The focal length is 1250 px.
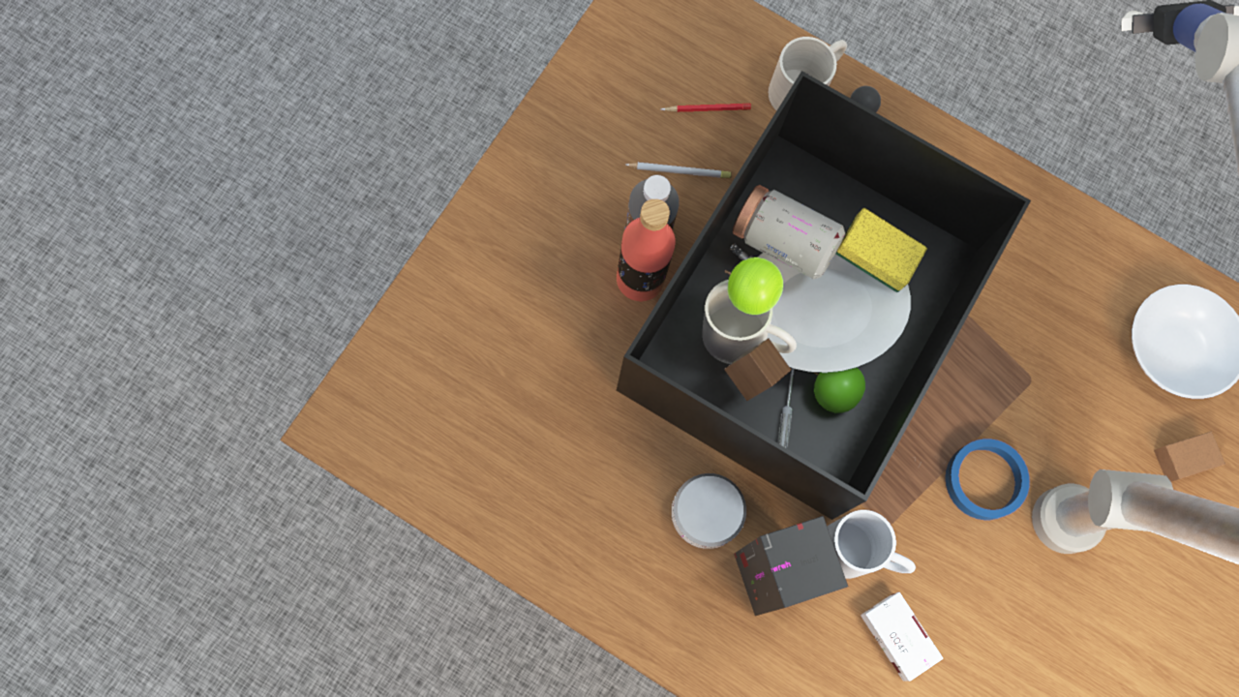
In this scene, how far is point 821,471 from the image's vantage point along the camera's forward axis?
133.1cm

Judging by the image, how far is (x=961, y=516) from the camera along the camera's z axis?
1500 mm

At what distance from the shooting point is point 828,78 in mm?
1578

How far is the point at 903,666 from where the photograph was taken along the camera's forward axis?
1.424m

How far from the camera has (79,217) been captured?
8.006 feet

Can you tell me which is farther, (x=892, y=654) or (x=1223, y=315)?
(x=1223, y=315)

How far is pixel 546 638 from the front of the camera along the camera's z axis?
228.6 centimetres

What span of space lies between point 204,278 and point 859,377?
4.753 ft

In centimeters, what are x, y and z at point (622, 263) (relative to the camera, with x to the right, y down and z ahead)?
(0.4, -9.8, 145.7)

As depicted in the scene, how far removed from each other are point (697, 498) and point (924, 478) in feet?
0.928

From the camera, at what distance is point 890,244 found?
149.2 centimetres

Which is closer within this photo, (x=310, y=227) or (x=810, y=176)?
(x=810, y=176)

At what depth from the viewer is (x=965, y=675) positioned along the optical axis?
1.453 meters

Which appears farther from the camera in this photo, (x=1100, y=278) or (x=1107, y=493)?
(x=1100, y=278)

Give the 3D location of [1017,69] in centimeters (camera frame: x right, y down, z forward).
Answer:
(83.4, -58.5, 262.5)

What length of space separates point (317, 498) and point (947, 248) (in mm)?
1293

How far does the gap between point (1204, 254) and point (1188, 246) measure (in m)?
0.036
